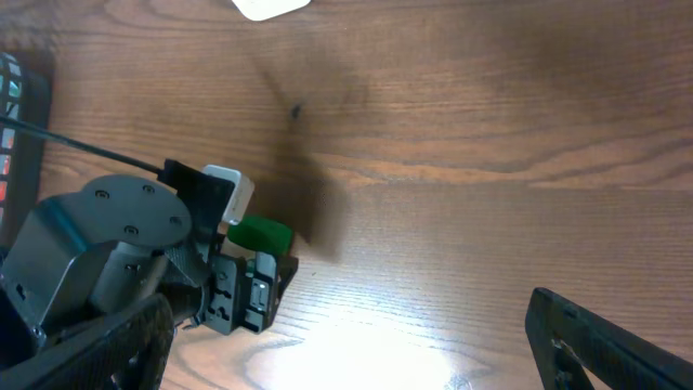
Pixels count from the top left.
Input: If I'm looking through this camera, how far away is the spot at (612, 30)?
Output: Its depth is about 332 mm.
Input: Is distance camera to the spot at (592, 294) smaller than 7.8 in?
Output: No.
